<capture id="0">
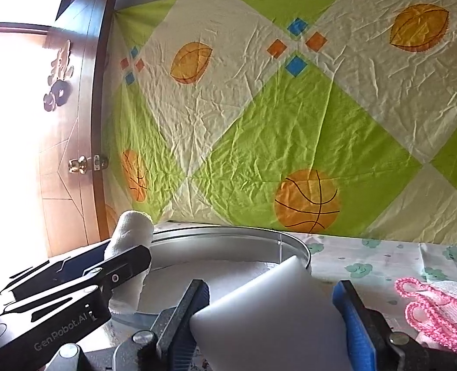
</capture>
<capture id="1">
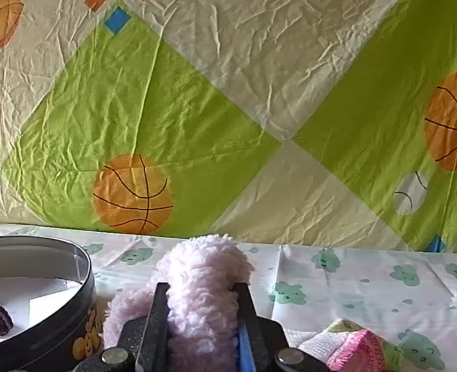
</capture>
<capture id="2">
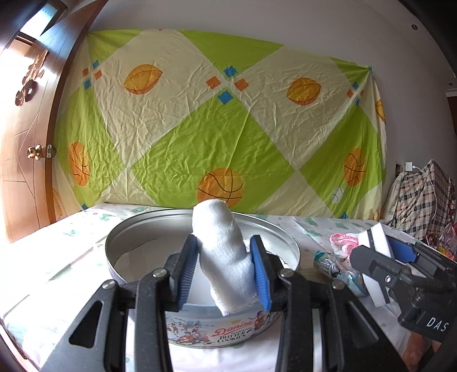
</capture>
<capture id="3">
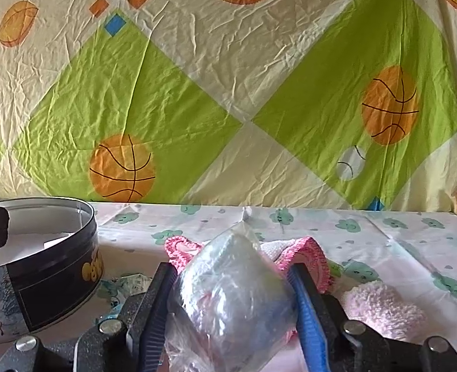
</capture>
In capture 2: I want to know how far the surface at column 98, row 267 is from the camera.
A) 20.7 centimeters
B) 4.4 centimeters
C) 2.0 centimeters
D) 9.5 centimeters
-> A)
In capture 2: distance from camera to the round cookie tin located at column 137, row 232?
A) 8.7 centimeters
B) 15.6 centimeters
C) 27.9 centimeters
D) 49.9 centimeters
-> C)
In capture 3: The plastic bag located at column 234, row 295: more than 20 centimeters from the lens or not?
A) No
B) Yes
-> A)
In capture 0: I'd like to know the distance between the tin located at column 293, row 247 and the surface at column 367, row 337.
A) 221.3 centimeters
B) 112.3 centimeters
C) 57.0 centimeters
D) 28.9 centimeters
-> D)
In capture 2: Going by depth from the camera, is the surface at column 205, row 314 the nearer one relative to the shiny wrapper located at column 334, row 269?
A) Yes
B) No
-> A)
